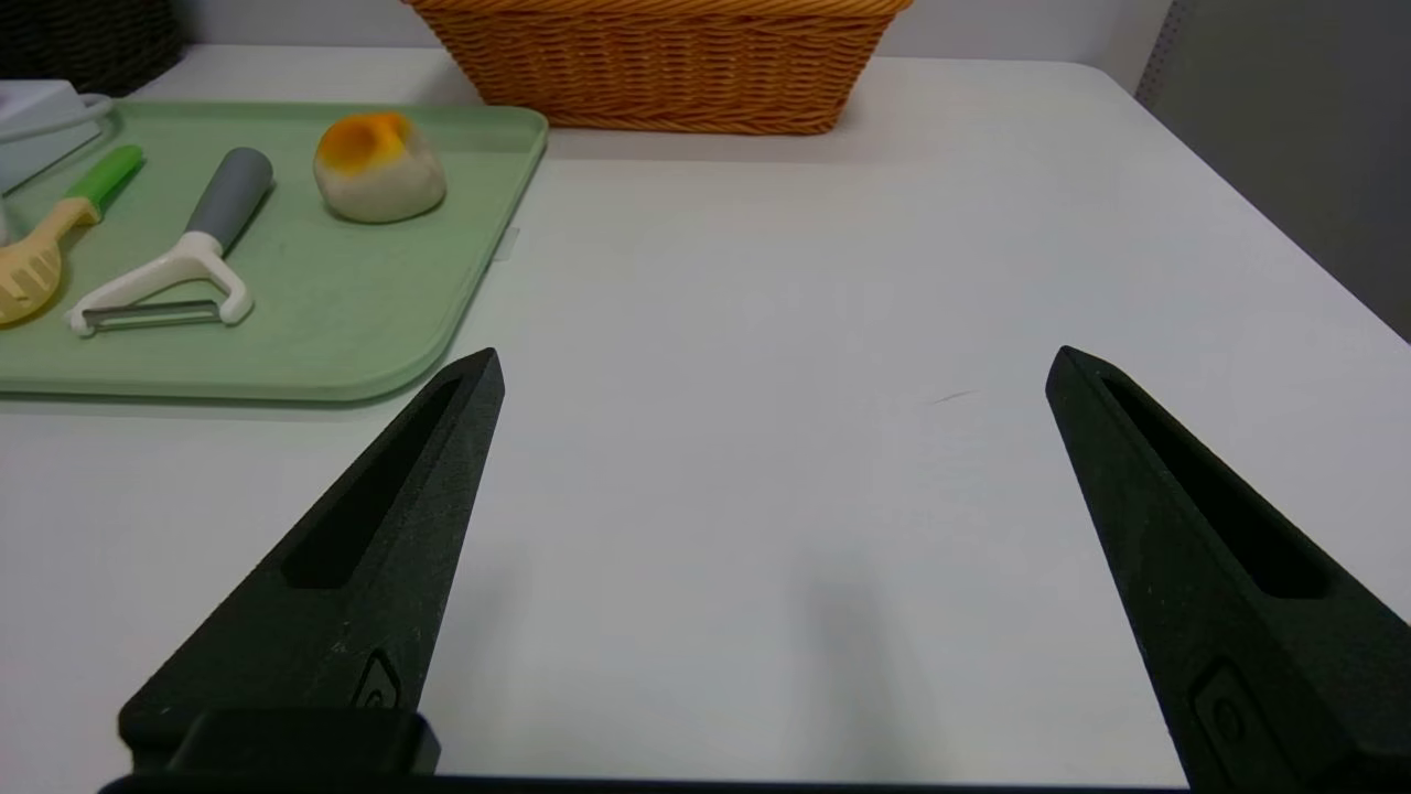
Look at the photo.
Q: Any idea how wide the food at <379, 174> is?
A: Approximately 5.9 cm.
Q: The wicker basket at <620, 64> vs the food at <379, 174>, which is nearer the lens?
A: The food, it seems.
